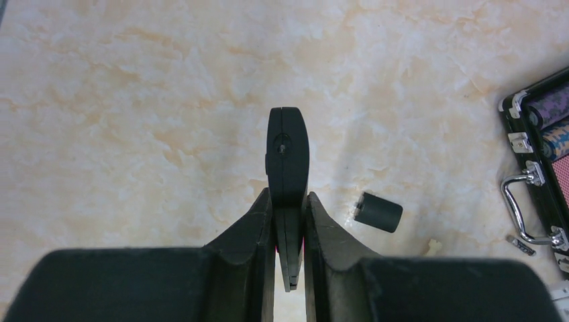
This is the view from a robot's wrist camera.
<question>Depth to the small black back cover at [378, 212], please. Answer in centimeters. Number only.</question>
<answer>36.8</answer>
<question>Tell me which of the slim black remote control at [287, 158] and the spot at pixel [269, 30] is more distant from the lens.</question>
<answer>spot at pixel [269, 30]</answer>
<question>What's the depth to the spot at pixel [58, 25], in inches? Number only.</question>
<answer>12.5</answer>
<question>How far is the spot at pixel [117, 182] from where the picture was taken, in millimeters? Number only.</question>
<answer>333</answer>
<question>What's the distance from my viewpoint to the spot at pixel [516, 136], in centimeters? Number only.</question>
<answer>37.0</answer>
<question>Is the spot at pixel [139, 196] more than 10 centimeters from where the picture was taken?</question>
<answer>Yes</answer>
